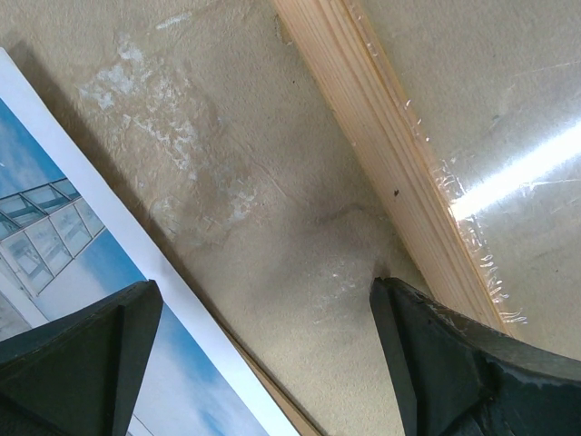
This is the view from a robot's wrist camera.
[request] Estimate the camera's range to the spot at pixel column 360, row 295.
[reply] 15.4 centimetres.
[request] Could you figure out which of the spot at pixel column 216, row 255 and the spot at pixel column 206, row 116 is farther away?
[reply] The spot at pixel column 216, row 255.
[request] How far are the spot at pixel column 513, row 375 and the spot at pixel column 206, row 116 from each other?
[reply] 11.5 centimetres.
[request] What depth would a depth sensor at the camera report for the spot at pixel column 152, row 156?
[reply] 14.4 centimetres.
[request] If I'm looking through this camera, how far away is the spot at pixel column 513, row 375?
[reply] 6.3 centimetres.
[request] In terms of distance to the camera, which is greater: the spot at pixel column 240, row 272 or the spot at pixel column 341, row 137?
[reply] The spot at pixel column 240, row 272.
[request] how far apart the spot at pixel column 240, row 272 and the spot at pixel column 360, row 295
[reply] 4.9 centimetres.
